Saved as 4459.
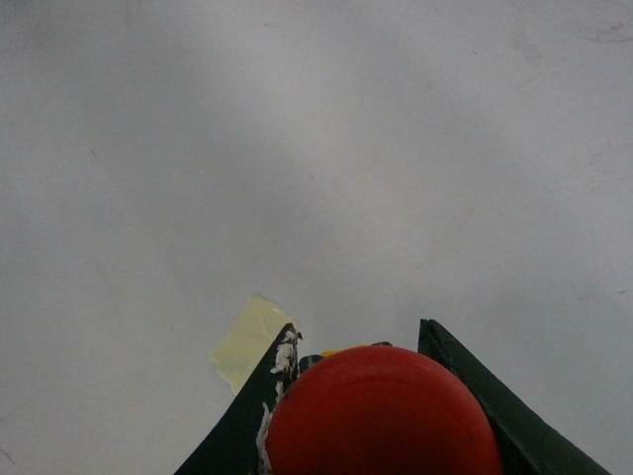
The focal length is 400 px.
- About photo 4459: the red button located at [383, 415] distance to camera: 6cm.
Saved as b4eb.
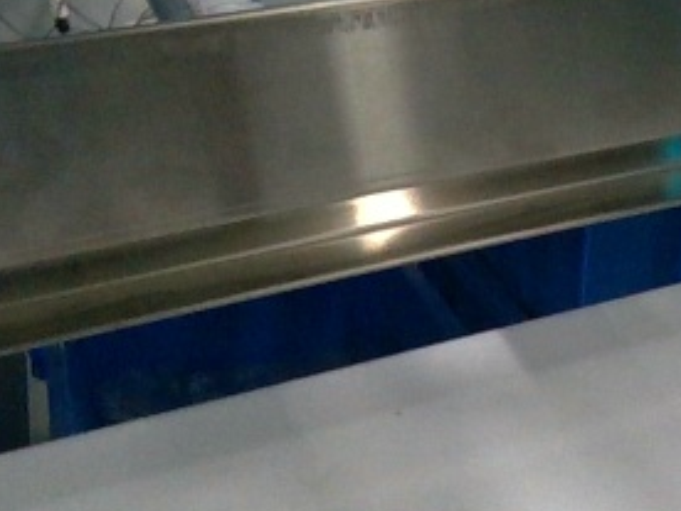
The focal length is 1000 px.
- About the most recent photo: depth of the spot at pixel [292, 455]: 41cm.
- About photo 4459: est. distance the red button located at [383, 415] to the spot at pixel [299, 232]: 9cm.
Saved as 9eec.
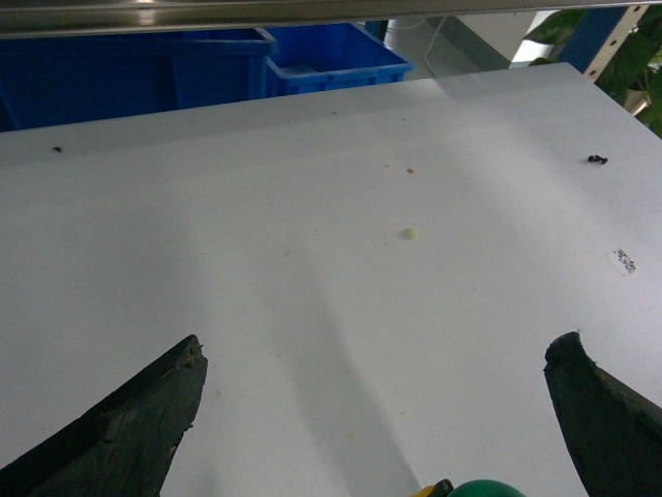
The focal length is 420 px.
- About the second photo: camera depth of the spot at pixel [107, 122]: 32cm.
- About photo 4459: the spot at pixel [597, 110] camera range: 16cm.
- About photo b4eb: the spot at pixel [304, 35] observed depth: 33cm.
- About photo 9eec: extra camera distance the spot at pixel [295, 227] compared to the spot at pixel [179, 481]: 9cm.
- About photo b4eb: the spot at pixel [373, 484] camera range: 39cm.
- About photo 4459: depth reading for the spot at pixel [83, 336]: 14cm.
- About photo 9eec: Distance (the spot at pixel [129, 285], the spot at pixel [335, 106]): 22cm.
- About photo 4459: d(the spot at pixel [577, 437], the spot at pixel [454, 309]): 5cm.
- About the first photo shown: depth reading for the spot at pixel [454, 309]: 13cm.
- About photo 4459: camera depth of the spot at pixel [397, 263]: 14cm.
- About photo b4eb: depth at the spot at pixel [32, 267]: 34cm.
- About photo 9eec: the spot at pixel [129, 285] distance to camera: 22cm.
